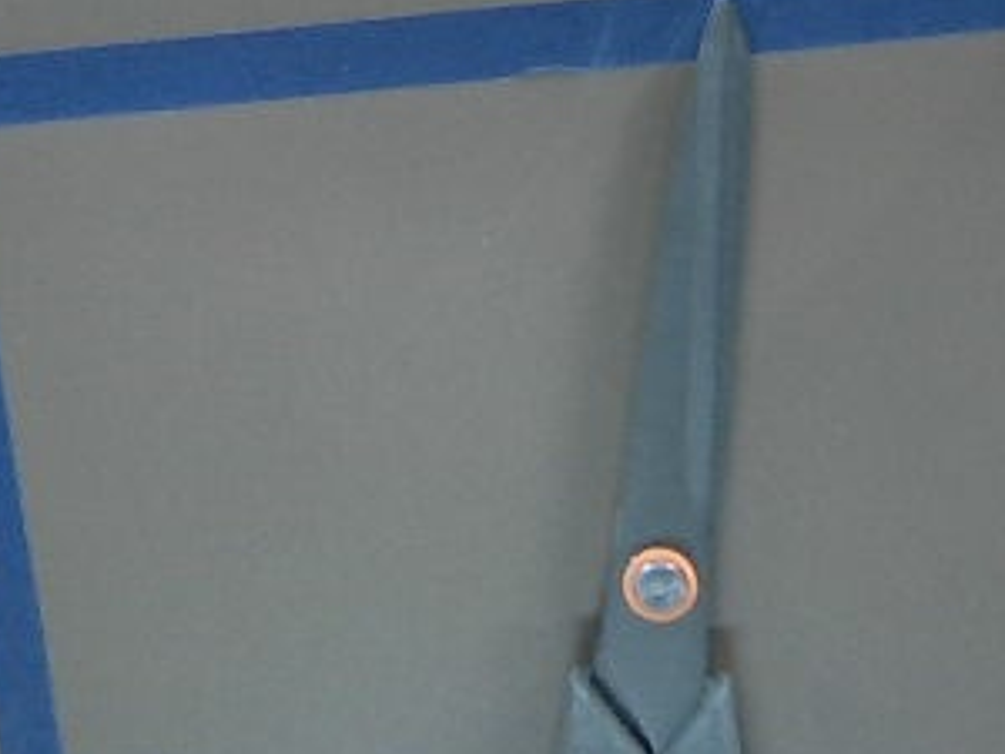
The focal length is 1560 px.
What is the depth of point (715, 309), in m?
0.21
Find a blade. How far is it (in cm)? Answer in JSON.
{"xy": [651, 665], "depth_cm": 22.2}
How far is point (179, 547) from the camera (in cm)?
22.7
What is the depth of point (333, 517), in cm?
22.5
